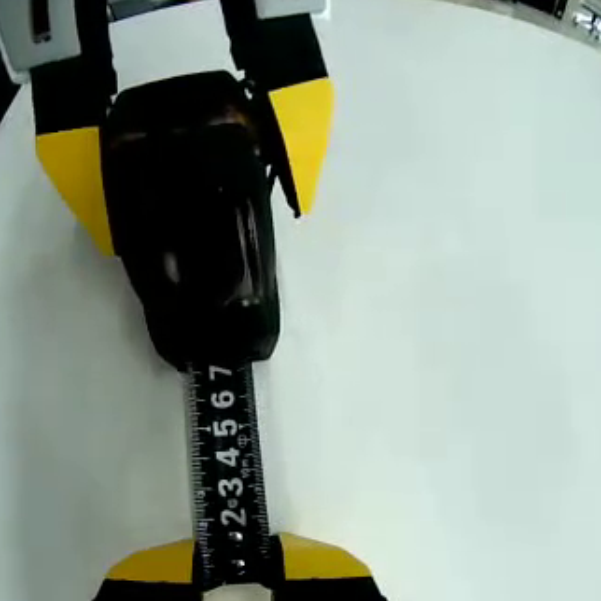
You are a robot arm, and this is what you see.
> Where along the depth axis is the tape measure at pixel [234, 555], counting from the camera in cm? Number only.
11.0
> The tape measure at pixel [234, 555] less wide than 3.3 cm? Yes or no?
yes
